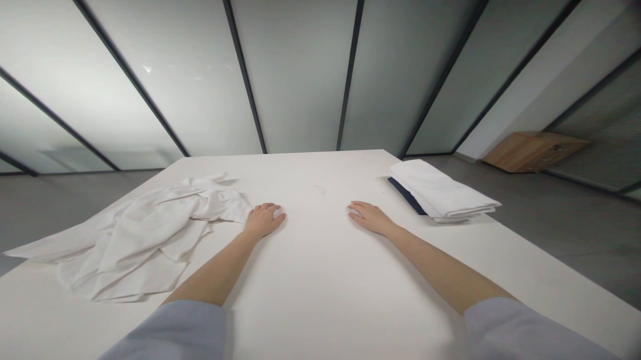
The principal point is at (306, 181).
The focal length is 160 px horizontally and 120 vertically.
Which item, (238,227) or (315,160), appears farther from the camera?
(315,160)

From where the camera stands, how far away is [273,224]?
42.6cm

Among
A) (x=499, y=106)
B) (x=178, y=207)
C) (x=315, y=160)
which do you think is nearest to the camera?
(x=178, y=207)

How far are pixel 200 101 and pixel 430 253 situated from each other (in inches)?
85.84

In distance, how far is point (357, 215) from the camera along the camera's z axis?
45.3 cm

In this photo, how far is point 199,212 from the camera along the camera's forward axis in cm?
43.9

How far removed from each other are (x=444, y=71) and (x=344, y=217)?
2.268 meters

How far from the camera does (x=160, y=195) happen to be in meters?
0.492

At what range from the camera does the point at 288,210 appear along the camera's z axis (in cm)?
50.1

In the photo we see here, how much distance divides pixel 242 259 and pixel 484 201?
2.072ft

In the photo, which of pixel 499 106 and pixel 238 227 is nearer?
pixel 238 227

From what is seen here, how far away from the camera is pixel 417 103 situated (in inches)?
67.90

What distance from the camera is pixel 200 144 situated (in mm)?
1820

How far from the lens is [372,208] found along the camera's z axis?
0.458 metres

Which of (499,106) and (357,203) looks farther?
(499,106)

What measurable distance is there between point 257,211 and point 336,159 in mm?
560

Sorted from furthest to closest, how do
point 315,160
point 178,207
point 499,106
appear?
point 499,106 → point 315,160 → point 178,207

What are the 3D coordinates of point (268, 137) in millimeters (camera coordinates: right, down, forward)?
(-475, -727, 1945)

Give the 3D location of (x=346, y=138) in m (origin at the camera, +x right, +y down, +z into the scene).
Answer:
(0.519, -0.732, 2.028)

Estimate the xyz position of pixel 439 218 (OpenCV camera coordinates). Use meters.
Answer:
(0.371, 0.138, 0.435)

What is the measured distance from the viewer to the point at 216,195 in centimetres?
49.7

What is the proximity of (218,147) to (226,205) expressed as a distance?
5.727 ft

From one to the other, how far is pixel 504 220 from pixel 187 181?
441.0 centimetres
